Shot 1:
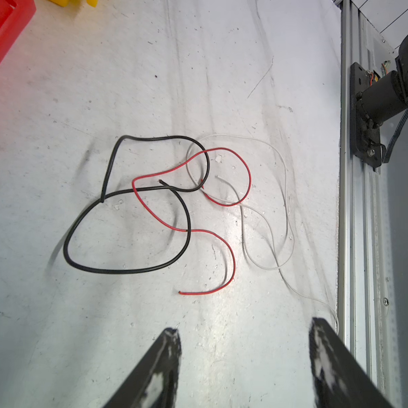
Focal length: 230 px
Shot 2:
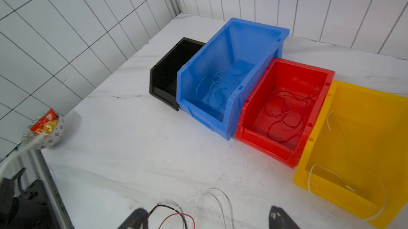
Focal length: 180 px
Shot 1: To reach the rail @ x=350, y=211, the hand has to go right.
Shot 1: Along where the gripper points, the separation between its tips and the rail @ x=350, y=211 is 22.9 cm.
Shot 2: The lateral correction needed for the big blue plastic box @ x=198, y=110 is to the left.
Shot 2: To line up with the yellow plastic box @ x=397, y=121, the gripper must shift right.
